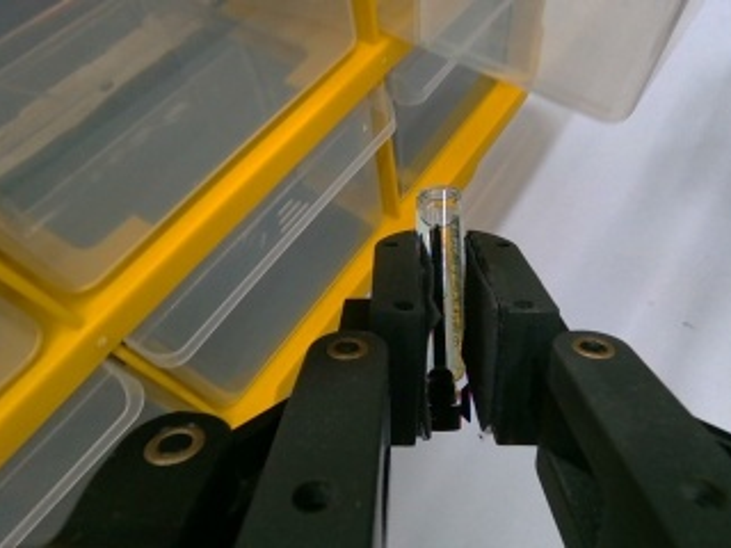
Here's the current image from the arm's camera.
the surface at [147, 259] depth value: 13 centimetres
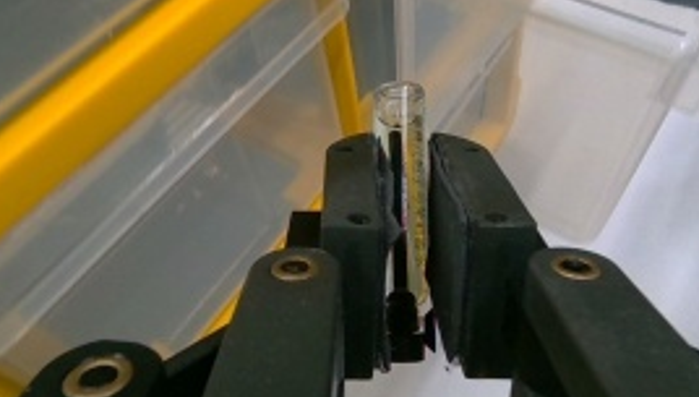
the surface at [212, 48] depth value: 12 centimetres
